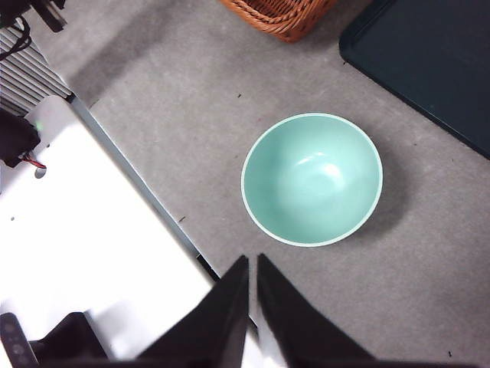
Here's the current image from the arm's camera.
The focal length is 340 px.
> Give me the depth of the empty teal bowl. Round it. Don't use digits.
thirty-five centimetres
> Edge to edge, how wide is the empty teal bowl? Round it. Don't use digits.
twelve centimetres
